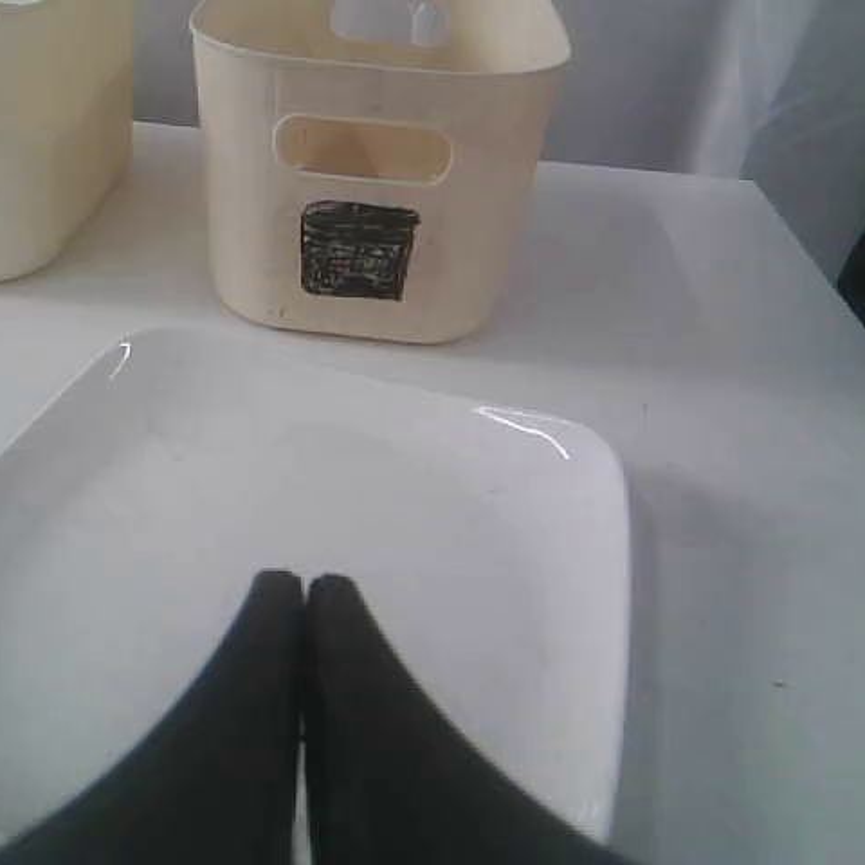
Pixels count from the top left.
* **forward reach from the fingertips to the plate at pixel (x=235, y=539):** 212mm.
* **lateral correction for the plate at pixel (x=235, y=539):** Left.
